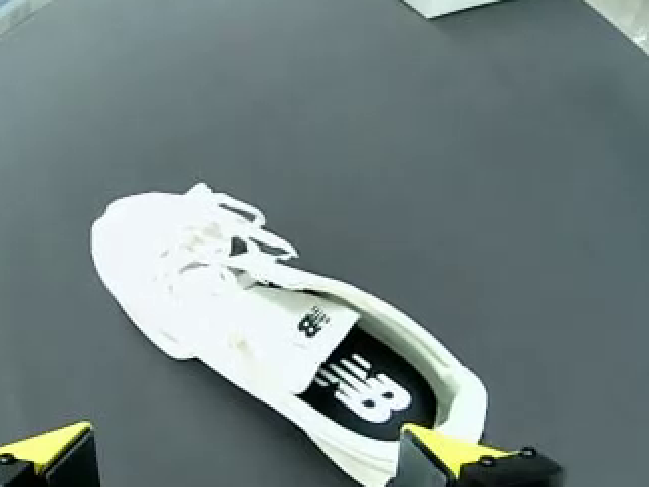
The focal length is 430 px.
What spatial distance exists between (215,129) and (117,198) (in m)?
0.111

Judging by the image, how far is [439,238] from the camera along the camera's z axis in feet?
1.042

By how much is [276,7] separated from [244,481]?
0.500 metres

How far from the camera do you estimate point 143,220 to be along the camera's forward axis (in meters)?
0.259

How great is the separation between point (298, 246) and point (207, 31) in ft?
1.022

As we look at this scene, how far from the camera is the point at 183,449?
0.255 metres

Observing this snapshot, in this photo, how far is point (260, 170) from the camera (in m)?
0.352

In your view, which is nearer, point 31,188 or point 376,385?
point 376,385

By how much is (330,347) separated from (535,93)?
1.168ft

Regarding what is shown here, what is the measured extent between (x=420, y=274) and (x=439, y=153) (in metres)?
0.113

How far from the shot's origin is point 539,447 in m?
0.247

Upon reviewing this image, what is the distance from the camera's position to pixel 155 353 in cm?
28.6

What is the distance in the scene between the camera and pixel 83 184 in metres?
0.361

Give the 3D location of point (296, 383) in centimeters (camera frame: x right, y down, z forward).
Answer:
(-1.2, 6.6, 19.2)

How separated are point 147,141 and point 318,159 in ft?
0.553

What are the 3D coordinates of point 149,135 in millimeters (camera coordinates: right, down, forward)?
(-167, -109, 379)

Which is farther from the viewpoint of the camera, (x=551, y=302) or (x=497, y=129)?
(x=497, y=129)

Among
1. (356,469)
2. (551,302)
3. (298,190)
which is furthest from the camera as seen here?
(298,190)

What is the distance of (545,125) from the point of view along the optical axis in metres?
0.365

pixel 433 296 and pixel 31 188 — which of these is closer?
pixel 433 296

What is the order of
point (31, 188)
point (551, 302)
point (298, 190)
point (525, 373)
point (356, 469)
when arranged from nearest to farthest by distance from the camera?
1. point (356, 469)
2. point (525, 373)
3. point (551, 302)
4. point (298, 190)
5. point (31, 188)

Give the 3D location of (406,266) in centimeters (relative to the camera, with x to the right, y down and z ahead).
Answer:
(6.1, 1.6, 30.9)

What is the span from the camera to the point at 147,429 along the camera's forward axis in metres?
0.261
